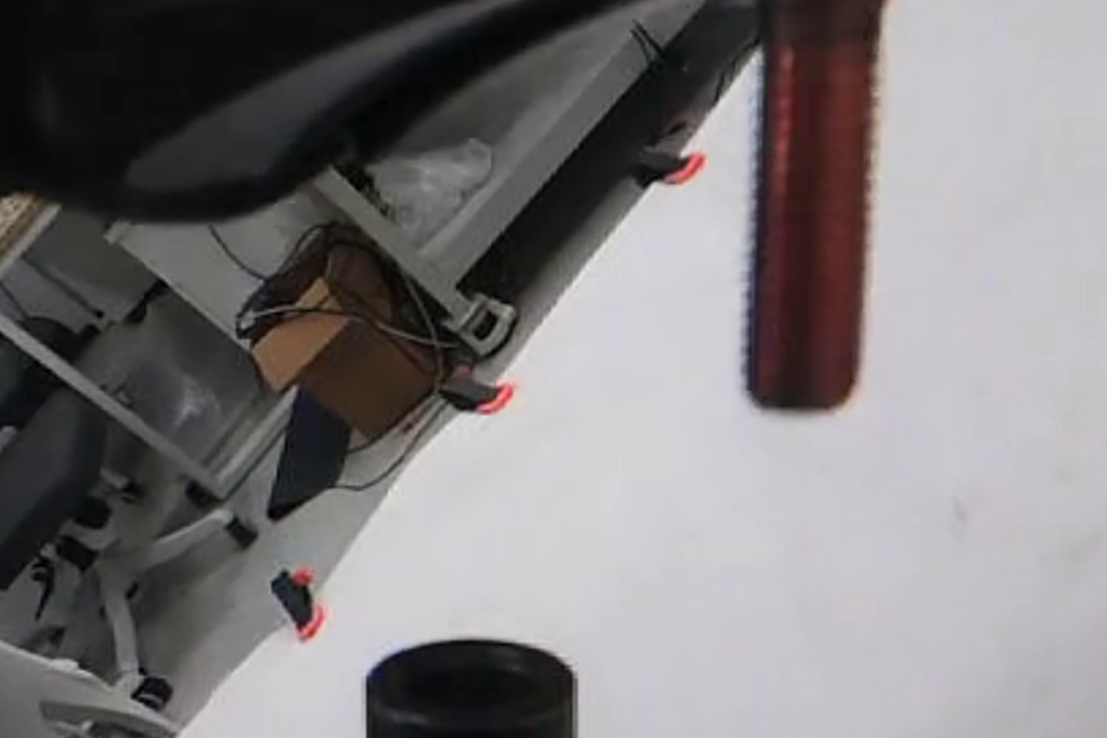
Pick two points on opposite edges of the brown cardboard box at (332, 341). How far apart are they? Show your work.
True size ≈ 39.0 cm
Edge pixels: (296, 278), (384, 431)
Apparent size = √((384 - 296)² + (431 - 278)²) = 177 px
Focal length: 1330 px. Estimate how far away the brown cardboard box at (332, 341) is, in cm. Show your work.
Distance from the camera = focal length · true size / apparent size = 1330 · 39.0 / 177 = 293.1 cm
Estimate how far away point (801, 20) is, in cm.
9.2
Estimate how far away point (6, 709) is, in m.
1.14
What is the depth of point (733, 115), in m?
0.67
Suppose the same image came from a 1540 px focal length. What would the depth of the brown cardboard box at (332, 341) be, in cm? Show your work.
Distance from the camera = focal length · true size / apparent size = 1540 · 39.0 / 177 = 339.3 cm
